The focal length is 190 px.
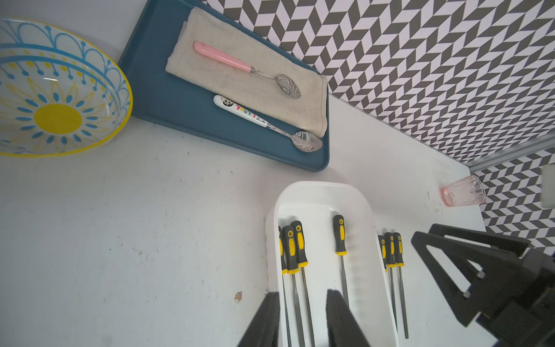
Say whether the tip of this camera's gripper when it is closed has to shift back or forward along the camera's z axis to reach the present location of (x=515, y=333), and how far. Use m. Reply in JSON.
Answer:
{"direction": "forward", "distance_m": 0.038}

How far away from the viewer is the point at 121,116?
0.218m

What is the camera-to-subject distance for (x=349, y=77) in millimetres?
443

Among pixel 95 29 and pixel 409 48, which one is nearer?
pixel 95 29

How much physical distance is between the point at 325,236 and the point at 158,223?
0.246m

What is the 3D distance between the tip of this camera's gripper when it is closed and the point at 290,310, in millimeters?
211

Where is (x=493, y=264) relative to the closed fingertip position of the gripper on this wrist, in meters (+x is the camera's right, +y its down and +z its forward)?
(0.155, 0.007, 0.051)

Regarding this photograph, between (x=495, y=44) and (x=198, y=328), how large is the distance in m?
0.663

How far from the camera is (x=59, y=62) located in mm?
215

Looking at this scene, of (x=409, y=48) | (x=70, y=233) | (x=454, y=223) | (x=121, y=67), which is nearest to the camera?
(x=70, y=233)

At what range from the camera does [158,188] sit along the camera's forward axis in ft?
0.798

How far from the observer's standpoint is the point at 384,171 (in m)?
0.494

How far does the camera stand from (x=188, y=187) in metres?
0.259

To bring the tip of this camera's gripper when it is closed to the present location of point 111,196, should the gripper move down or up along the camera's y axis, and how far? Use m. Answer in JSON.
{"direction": "up", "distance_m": 0.036}

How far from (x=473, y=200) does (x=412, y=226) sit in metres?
0.196

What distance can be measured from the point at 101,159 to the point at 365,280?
385 millimetres

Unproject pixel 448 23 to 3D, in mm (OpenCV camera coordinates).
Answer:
(281, -265, 343)

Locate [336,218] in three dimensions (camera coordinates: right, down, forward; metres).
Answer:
(0.082, 0.058, 0.338)

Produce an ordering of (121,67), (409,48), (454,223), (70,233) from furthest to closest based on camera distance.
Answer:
(454,223), (409,48), (121,67), (70,233)

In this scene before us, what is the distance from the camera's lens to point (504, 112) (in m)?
0.534

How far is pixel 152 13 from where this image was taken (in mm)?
301

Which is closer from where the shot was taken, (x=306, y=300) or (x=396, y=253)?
(x=306, y=300)

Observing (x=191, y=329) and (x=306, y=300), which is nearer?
(x=191, y=329)

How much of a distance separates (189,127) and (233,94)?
0.090 metres

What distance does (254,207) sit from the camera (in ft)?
0.967

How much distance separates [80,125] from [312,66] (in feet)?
1.285

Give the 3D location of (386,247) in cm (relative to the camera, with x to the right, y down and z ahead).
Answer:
(18.9, 11.9, 38.0)
